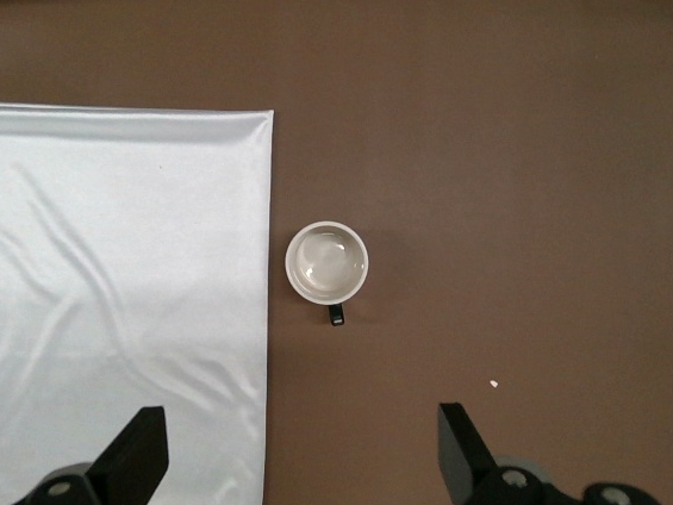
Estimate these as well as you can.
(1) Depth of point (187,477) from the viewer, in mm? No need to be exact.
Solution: About 614 millimeters
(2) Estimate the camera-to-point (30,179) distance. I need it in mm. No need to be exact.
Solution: About 608 millimeters
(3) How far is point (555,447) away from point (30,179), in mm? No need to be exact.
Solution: About 785 millimeters
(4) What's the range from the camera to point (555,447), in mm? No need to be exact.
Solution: About 611 millimeters
